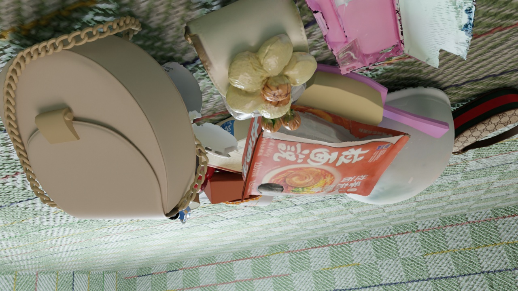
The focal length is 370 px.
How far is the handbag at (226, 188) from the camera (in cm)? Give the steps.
Edges: (204, 189), (242, 189)
Real size: about 8.6 cm
Size in pixels = 242 - 204 = 38 px
Depth = focal length * real size / size in pixels = 370 * 8.6 / 38 = 83.7 cm
